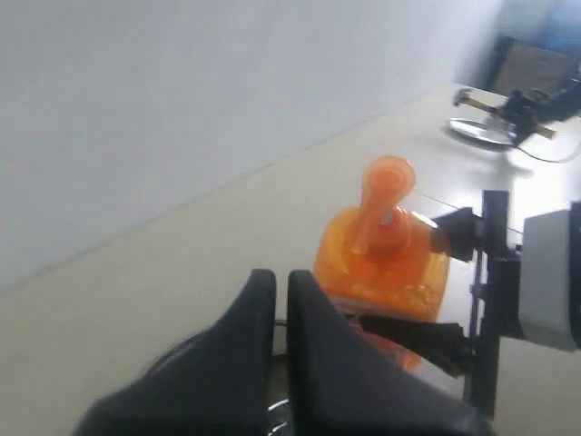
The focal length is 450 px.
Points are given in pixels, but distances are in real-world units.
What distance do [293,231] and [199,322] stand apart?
229 millimetres

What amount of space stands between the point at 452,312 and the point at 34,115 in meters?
0.504

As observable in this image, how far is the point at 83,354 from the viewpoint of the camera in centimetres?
40.7

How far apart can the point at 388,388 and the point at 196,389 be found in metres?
0.026

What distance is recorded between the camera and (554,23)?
2555mm

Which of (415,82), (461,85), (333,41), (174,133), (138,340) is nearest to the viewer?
(138,340)

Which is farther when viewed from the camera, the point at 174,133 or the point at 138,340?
the point at 174,133

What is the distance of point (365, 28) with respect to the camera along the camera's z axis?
2.996 feet

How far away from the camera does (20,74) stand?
0.373 metres

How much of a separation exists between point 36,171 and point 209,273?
0.701ft

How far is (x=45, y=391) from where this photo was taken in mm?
369

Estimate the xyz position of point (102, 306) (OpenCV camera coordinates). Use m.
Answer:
(-0.190, 0.111, 0.460)

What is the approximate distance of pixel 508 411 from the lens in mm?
438

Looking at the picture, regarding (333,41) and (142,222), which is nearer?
(142,222)

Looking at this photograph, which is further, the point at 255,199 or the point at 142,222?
the point at 255,199

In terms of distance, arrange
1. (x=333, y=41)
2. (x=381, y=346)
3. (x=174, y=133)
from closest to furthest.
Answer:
(x=381, y=346)
(x=174, y=133)
(x=333, y=41)

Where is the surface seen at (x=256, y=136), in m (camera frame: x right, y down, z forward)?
(-0.053, -0.101, 0.741)

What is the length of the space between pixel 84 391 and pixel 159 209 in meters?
0.272

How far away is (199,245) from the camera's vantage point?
579 millimetres

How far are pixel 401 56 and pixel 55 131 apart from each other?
0.979 m

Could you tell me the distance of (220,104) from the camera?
2.031 ft

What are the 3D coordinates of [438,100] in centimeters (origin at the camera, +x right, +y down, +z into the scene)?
(52.6, -33.9, 156.7)

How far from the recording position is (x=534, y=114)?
1126 millimetres
